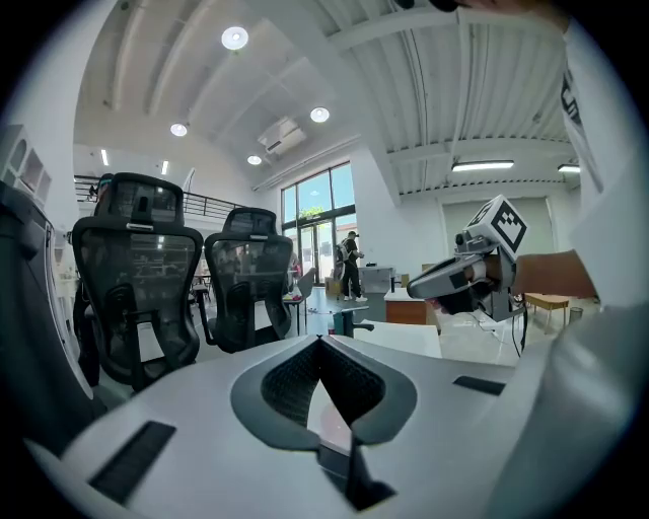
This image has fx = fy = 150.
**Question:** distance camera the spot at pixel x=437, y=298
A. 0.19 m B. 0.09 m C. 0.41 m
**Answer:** A

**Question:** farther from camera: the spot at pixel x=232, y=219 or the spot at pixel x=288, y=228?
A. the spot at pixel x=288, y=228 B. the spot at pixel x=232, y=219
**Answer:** A

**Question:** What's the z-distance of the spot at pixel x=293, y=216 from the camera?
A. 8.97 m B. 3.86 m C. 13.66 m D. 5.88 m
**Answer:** D

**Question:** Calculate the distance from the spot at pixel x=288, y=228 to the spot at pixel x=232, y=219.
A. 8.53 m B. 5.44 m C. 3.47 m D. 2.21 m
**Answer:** B

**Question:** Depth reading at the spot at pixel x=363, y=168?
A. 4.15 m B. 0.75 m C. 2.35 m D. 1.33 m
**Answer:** A

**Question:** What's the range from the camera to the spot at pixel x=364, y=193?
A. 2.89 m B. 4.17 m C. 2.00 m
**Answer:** B

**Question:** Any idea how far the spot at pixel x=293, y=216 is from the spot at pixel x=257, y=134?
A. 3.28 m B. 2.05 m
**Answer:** A

